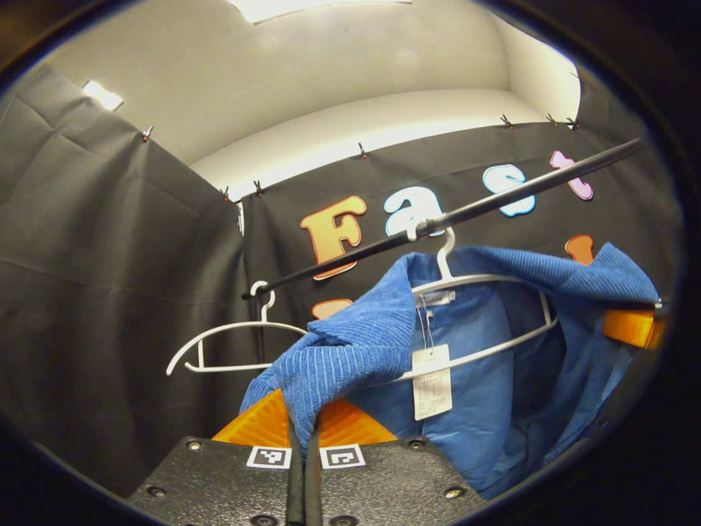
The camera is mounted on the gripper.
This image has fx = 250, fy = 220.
Tell me the distance from the viewpoint to pixel (383,137). Report lengths in centimeters. Tell me briefly.
Answer: Depth: 162.0 centimeters.
Looking at this photo, what's the depth of the blue jacket at (353,352)? Report lengths in centimeters. Tell me briefly.
Answer: Looks like 12.8 centimeters.
What's the spatial distance between pixel (242,158) and the blue jacket at (353,352)? Report lengths in centimeters. Tell me briefly.
Answer: Looks like 237.5 centimeters.
Verify: pixel (207,252) has smaller depth from the camera than pixel (158,323). (yes/no)
Answer: No.
How far back from the lens is pixel (242,158)? Report lengths in centimeters. Tell me briefly.
Answer: I'd estimate 194.1 centimeters.
How far is pixel (227,409) to pixel (158,323)? Report lengths in centimeters. Tell me briefly.
Answer: About 38.7 centimeters.
